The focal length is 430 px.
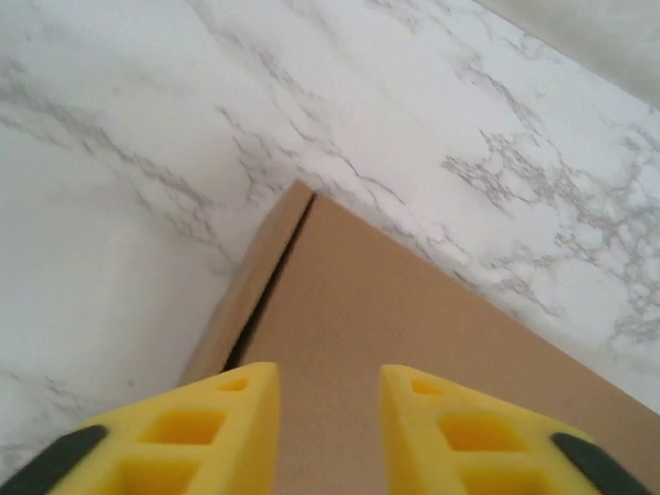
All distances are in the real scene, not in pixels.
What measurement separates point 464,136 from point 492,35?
0.12 meters

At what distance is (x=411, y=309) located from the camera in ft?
0.63

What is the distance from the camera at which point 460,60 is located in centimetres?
33.9

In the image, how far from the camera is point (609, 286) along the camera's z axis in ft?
1.17

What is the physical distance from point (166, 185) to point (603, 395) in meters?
0.26

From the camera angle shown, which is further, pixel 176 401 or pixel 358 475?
pixel 358 475

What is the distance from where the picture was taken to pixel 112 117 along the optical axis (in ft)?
0.67

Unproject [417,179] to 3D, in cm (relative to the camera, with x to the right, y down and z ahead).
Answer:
(5.7, -4.4, 28.4)

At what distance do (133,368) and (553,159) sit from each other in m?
0.35

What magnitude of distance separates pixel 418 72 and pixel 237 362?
0.25 meters

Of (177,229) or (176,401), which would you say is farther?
(177,229)

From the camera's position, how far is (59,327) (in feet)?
0.56

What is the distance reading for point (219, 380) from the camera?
0.262ft

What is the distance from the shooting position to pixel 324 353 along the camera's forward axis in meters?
0.17

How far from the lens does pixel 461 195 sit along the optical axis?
0.30 metres

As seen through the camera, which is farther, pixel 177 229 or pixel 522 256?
pixel 522 256

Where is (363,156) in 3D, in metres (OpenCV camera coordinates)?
(0.020, -0.056, 0.268)

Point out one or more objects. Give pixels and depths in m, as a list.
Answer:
- dark slit (264,291): 0.167 m
